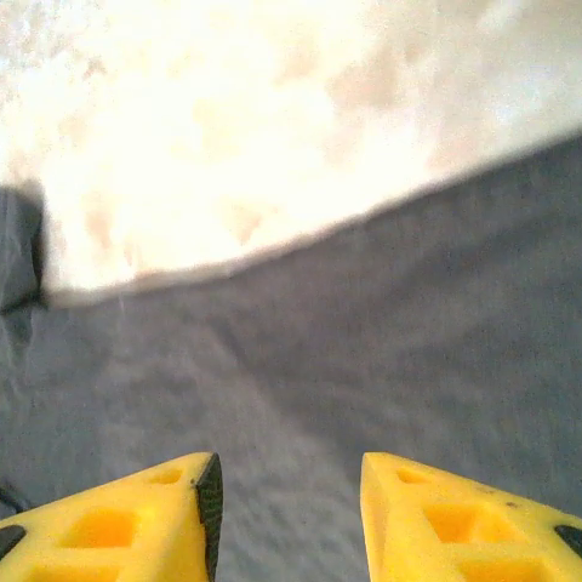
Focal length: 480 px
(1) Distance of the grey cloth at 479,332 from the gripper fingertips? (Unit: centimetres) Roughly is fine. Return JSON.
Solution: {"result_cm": 12}
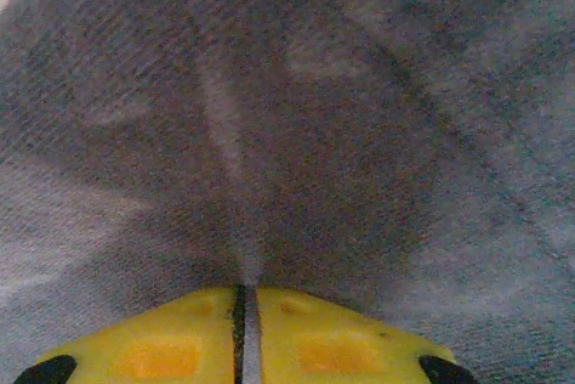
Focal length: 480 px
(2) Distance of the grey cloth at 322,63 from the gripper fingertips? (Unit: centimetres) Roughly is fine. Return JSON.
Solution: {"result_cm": 5}
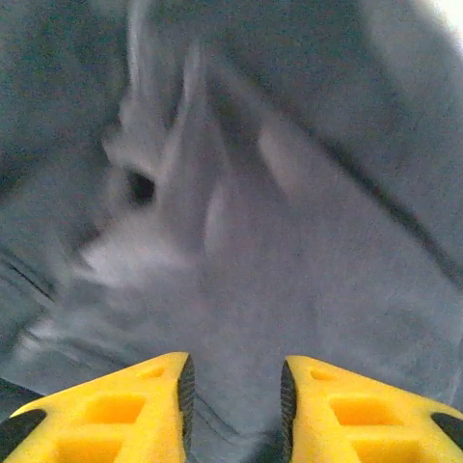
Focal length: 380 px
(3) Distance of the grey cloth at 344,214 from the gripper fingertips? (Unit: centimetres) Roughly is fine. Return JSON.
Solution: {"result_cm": 11}
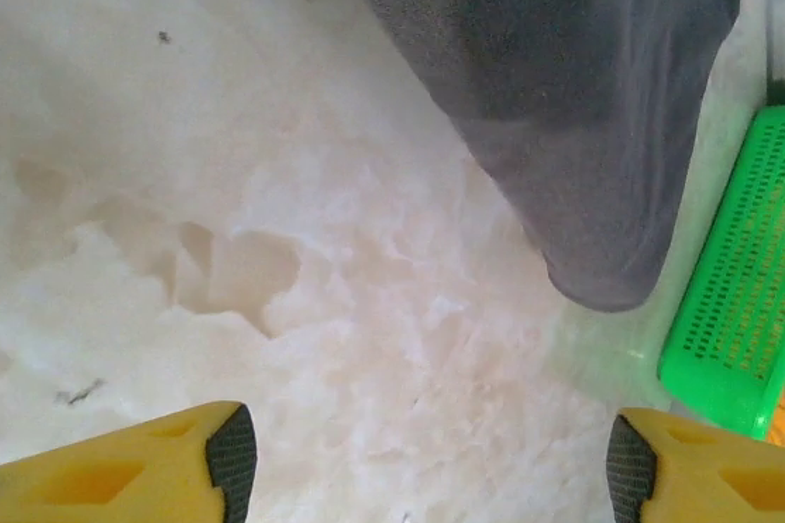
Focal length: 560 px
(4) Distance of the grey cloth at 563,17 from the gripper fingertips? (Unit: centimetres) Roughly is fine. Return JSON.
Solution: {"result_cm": 10}
